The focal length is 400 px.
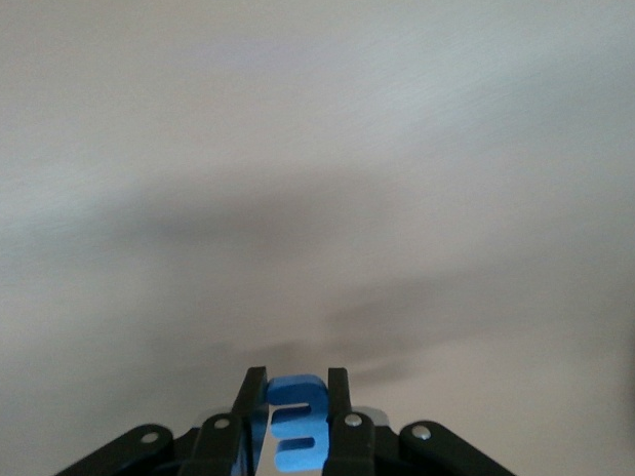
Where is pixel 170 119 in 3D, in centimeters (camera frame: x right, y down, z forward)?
(-6.7, -5.4, 18.1)

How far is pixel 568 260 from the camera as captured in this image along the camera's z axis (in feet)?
0.63

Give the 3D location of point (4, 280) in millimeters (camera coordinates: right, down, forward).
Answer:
(-155, 21, 197)

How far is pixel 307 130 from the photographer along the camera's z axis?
0.18m

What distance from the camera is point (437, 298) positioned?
0.641 feet

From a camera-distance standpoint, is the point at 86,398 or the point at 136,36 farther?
the point at 86,398

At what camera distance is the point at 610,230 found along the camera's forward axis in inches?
7.39

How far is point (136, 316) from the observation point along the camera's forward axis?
0.655ft

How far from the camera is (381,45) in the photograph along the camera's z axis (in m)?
0.17

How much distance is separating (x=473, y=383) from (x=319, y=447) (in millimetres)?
96

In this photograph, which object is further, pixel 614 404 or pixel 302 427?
pixel 614 404

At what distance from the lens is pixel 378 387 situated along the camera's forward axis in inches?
8.08

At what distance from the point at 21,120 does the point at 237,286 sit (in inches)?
4.90

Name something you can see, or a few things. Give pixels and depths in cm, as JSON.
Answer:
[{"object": "small blue letter", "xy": [298, 427], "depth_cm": 15.4}]

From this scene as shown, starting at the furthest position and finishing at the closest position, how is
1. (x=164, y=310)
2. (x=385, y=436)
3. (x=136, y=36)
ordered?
(x=164, y=310)
(x=136, y=36)
(x=385, y=436)

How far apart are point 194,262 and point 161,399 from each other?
0.257 ft

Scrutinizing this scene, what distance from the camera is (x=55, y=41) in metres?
0.18

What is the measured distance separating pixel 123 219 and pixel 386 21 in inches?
5.92
